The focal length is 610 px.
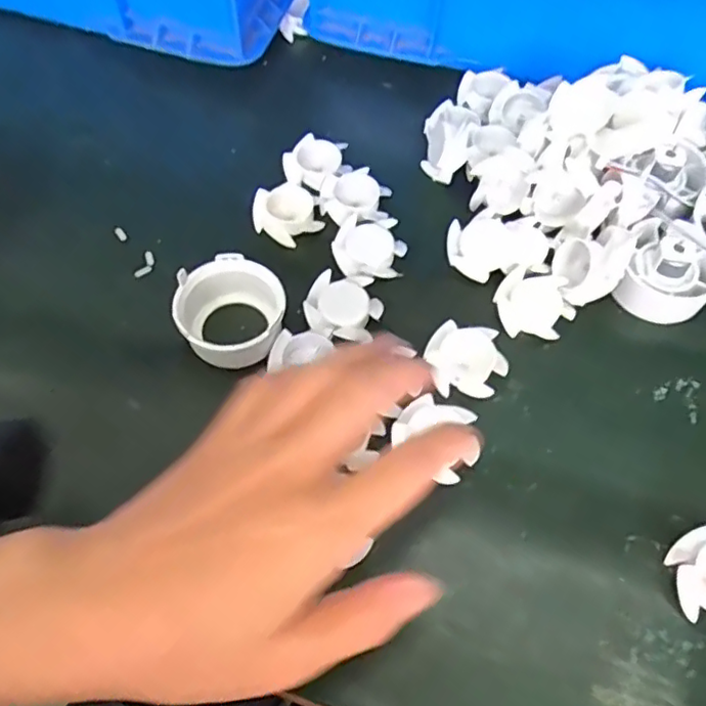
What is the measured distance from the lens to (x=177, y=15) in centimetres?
40.8

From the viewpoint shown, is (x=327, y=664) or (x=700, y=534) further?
(x=700, y=534)

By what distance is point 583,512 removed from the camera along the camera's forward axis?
285 mm

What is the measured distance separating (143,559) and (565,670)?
0.584ft

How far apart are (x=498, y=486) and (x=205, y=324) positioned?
0.562 feet

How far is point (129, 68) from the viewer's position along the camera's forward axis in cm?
42.1

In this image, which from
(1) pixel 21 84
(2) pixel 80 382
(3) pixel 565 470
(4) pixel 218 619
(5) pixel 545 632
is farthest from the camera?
(1) pixel 21 84

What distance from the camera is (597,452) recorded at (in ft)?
0.991

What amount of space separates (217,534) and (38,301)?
227 mm

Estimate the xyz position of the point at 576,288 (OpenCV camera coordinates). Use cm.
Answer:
(11.9, -3.5, 32.6)

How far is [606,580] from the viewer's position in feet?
0.876

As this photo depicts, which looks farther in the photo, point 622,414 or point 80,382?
point 80,382

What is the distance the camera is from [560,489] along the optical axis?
291 mm

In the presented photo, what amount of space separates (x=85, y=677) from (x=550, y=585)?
0.188 m

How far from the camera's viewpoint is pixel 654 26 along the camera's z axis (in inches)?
14.54

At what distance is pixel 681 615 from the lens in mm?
260

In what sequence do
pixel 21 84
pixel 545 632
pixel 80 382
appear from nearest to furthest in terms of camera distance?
pixel 545 632
pixel 80 382
pixel 21 84

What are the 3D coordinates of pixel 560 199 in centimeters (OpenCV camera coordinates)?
(11.9, -8.8, 35.2)

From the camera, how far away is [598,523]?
28.2 centimetres

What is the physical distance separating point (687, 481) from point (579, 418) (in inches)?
2.19

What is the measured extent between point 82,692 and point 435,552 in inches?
5.95

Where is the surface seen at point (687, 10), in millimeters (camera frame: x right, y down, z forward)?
(194, -199, 357)

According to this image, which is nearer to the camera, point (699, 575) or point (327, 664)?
point (327, 664)
